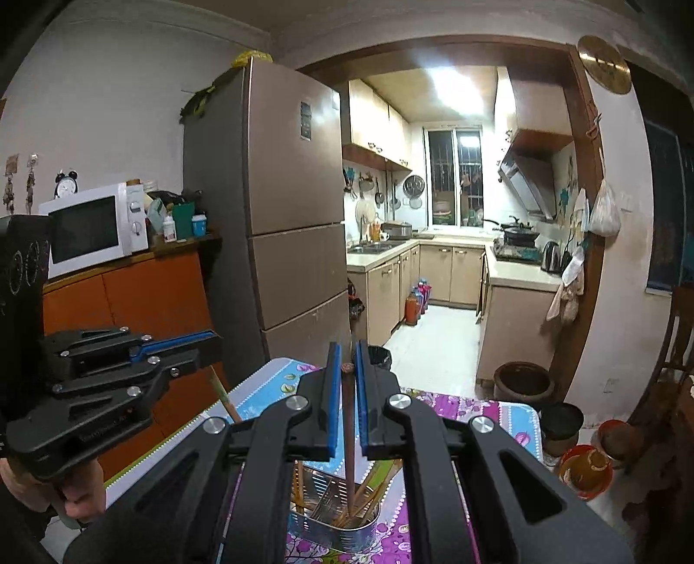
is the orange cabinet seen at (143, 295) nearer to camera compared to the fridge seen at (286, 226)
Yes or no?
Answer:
Yes
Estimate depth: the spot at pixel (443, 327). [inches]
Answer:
99.9 inches
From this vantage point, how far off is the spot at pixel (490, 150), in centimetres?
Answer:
264.3 centimetres
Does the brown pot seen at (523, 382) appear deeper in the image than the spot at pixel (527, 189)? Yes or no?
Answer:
No
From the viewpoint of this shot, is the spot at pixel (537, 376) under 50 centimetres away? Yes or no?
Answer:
No
